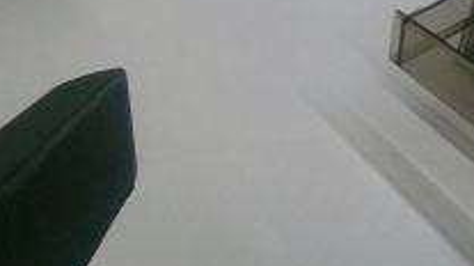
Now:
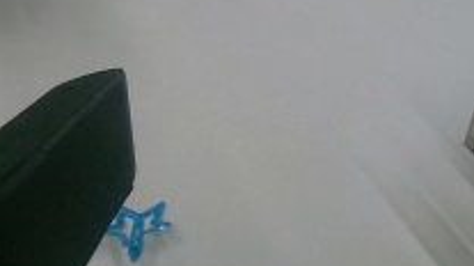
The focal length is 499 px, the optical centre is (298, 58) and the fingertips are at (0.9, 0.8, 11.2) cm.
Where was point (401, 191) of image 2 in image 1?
[338, 111]
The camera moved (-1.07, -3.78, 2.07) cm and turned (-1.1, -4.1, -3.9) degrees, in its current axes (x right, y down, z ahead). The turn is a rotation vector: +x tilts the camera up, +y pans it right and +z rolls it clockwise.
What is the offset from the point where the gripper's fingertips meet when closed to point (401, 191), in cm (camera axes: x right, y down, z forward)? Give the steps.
Match in image 1: (338, 111)
Lens distortion: small
With the camera's turn undone = (338, 111) rotated by (1.1, 4.1, 3.9) degrees = (371, 106)
Parallax in y = 106 - 191 = -85 px
Pixels from centre = 106 - 58 = 48 px
Depth = (focal length · move down - pixels from centre · move ahead) / parallax = (499 · (-3.78) - 48 · 2.07) / (-85) = (-1886.22 - 99.36) / (-85) = -1985.58 / (-85) = 23.4 cm
Right of the camera = (x - centre x) · depth / focal length = (401 - 298) · 23.4 / 499 = 4.8 cm
Down from the camera = (y - centre y) · depth / focal length = (191 - 58) · 23.4 / 499 = 6.2 cm
From the fingertips = (right, down, depth) - fingertips = (4.8, 6.2, 23.4) - (0.9, 0.8, 11.2) = (3.9, 5.4, 12.2) cm
If I closed now, would that point be between the fingertips? no
